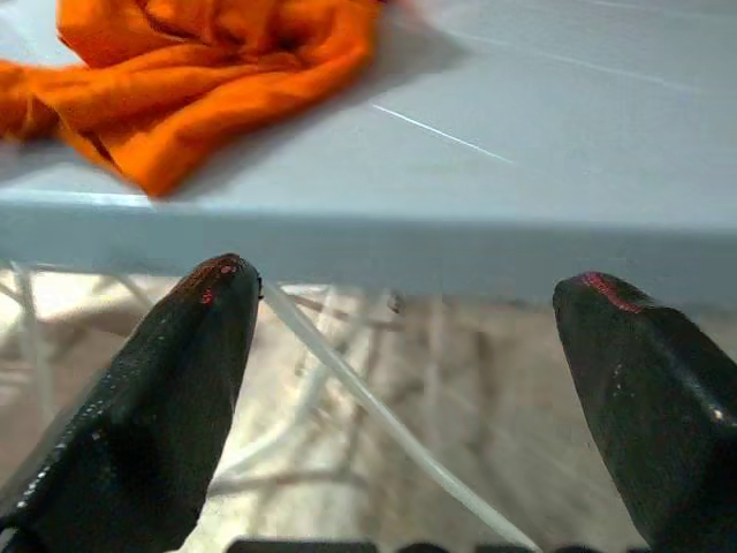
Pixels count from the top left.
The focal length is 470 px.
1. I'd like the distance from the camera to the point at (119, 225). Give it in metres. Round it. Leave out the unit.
0.18
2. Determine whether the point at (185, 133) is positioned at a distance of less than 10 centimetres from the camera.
no
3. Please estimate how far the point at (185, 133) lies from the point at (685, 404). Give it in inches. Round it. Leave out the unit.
7
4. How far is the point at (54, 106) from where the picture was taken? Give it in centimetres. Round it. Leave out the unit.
19
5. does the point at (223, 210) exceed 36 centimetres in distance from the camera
no
